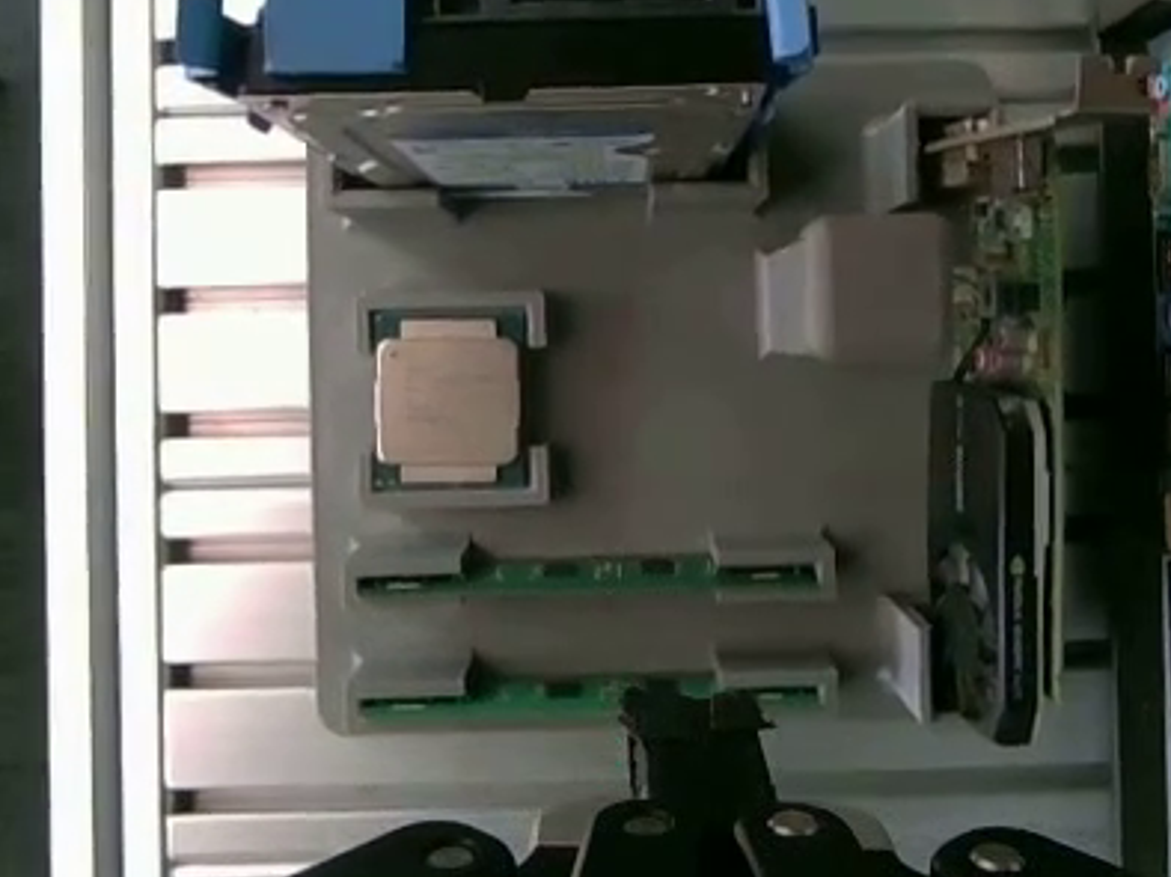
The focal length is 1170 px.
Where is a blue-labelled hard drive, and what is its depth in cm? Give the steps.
Position in the image: (491, 49)
Edge pixels: (191, 77), (788, 85)
Apparent span = √((788 − 191)² + (85 − 77)²) = 597 px
Real span ≈ 11.3 cm
Distance = focal length × real span / apparent span = 1170 × 11.3 / 597 = 22.1 cm
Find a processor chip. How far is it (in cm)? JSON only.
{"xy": [453, 399], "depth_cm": 35.3}
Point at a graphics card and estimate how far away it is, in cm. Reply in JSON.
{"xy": [997, 524], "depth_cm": 29.8}
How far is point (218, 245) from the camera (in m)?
0.374
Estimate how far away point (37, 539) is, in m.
1.204
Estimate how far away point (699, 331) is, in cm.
36.8
